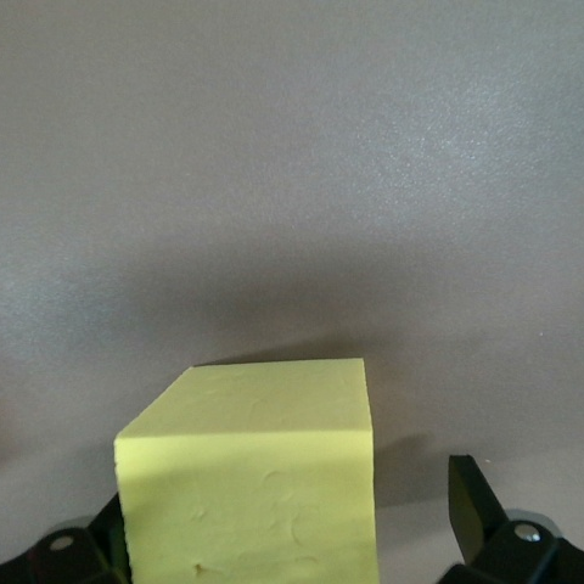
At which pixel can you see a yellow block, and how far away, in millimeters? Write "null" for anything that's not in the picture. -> [254, 488], 108 mm
